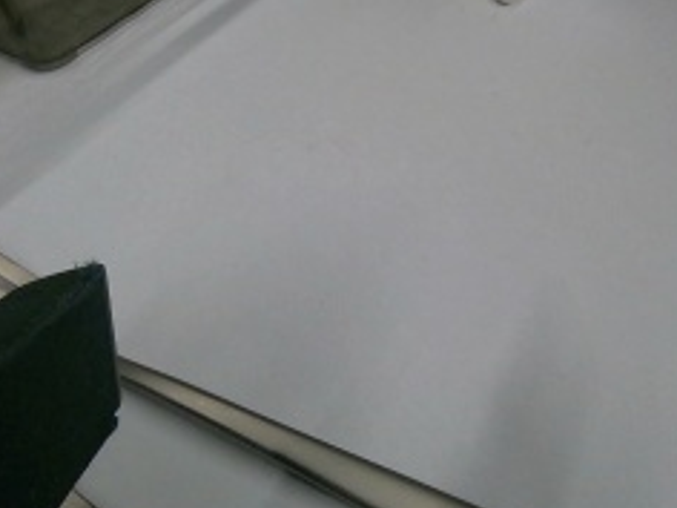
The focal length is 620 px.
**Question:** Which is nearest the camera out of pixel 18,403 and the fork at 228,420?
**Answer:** Pixel 18,403

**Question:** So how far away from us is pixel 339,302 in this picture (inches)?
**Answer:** About 6.6 in

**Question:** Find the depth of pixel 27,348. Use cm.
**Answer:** About 6.7 cm

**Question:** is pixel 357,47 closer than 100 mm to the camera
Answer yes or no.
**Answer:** No

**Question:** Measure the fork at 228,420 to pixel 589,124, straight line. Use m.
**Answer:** About 0.158 m

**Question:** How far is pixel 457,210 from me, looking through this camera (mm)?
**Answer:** About 188 mm

